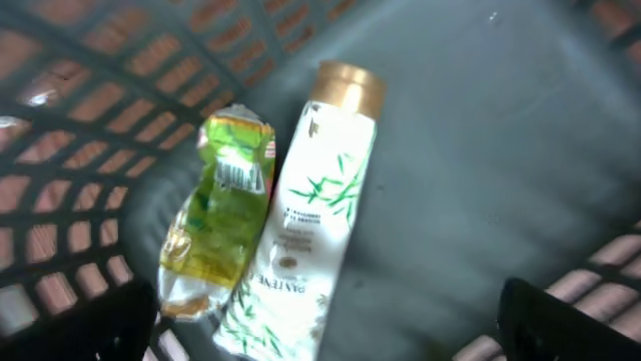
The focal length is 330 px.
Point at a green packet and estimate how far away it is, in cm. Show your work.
Position in the image: (216, 226)
Endpoints: (186, 319), (252, 113)
Span in pixels = sqrt((252 - 186)^2 + (319 - 113)^2) = 216 px
Real span ≈ 13.2 cm
Depth = focal length * real span / span in pixels = 330 * 13.2 / 216 = 20.2 cm
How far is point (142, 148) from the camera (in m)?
0.216
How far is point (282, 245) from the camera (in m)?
0.196
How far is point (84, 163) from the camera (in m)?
0.191
